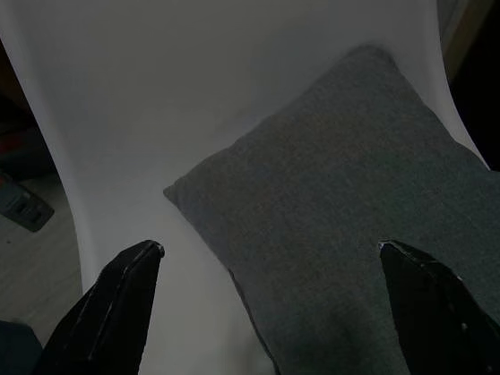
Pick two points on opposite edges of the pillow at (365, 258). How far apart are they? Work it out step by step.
Physical size ≈ 23.0 cm
Edge pixels: (259, 336), (486, 170)
Size in pixels = √((486 − 259)² + (336 − 170)²) = 281 px
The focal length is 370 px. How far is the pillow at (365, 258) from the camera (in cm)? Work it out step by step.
Depth = focal length × physical size ÷ size in pixels = 370 × 23.0 ÷ 281 = 30.3 cm
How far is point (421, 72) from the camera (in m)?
0.383
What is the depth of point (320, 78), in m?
0.378
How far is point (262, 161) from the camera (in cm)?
34.9
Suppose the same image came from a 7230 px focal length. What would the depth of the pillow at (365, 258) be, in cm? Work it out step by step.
Depth = focal length × physical size ÷ size in pixels = 7230 × 23.0 ÷ 281 = 591.8 cm
